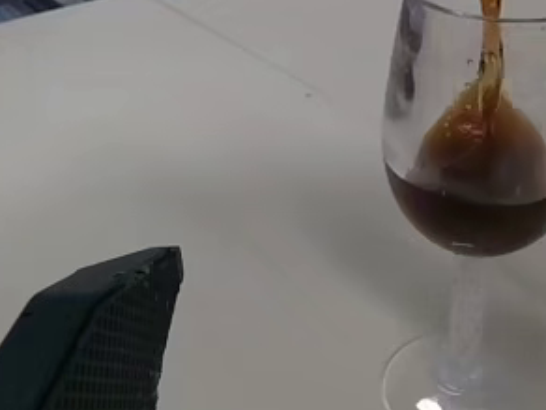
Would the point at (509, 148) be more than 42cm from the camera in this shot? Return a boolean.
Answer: False
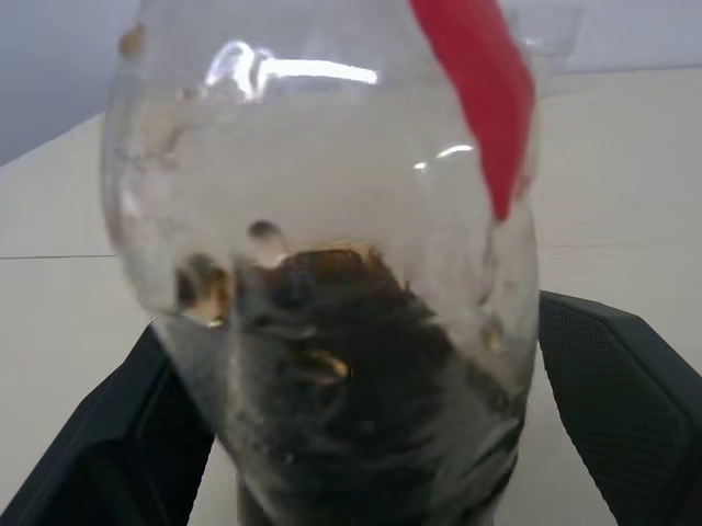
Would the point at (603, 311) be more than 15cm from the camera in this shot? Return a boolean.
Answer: False
